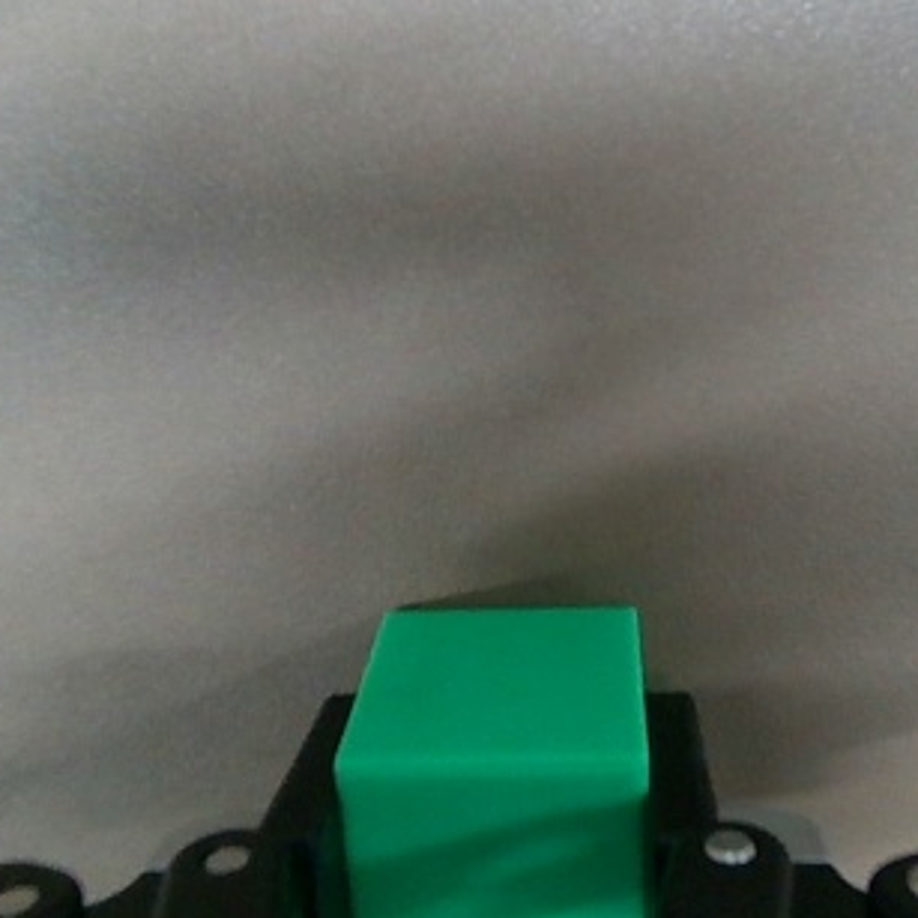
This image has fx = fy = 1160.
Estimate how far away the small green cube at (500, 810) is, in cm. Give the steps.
True span ~ 3.3 cm
Edges: (343, 815), (651, 807)
Span in pixels = sqrt((651 - 343)**2 + (815 - 807)**2) = 308 px
Distance from the camera = focal length * true span / span in pixels = 1160 * 3.3 / 308 = 12.4 cm
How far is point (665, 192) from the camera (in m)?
0.14
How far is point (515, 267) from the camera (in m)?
0.15
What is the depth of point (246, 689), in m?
0.16
